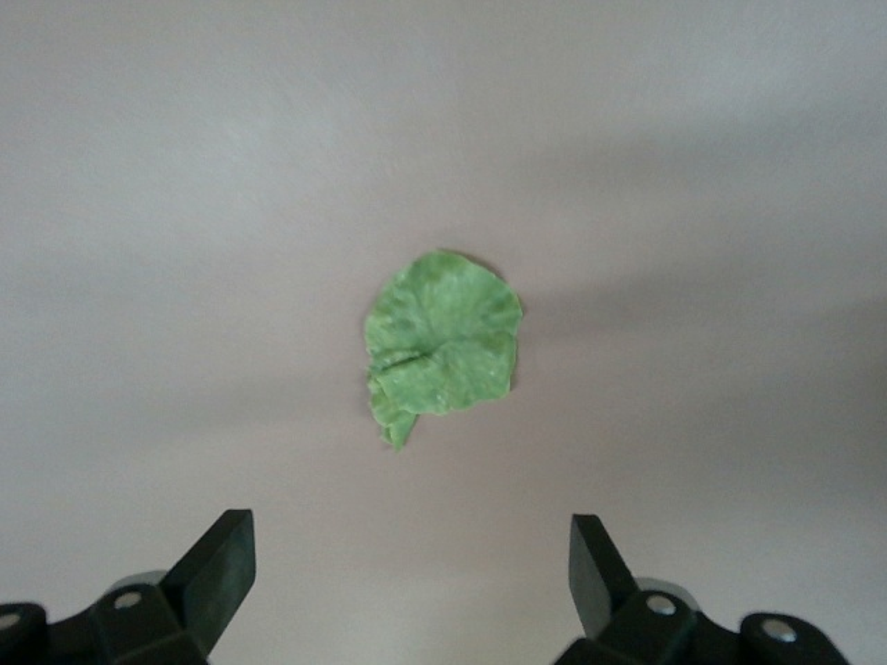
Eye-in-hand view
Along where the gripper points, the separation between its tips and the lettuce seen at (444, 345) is 20.4 centimeters.
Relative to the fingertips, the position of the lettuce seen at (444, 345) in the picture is higher.
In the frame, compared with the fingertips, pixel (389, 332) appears higher.
